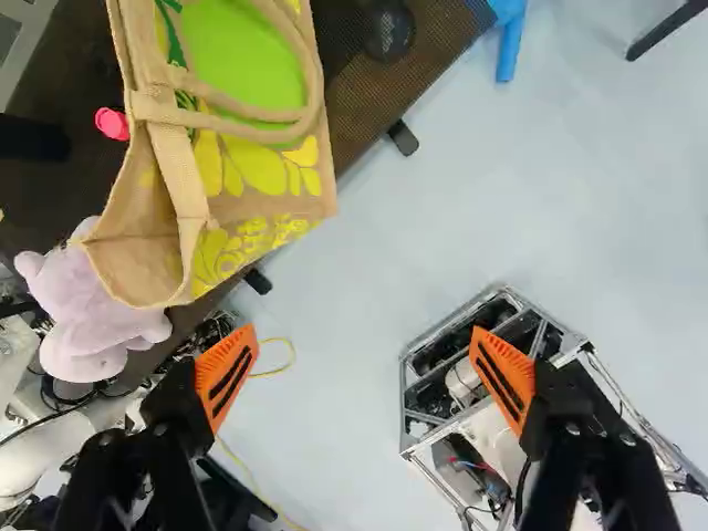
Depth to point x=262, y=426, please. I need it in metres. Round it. 1.42 metres
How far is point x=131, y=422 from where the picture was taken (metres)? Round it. 0.84 metres
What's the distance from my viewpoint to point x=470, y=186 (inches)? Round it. 41 inches
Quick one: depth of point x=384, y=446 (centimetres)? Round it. 136 centimetres
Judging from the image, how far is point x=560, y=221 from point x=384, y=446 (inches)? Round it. 52 inches
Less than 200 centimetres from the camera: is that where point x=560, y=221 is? yes
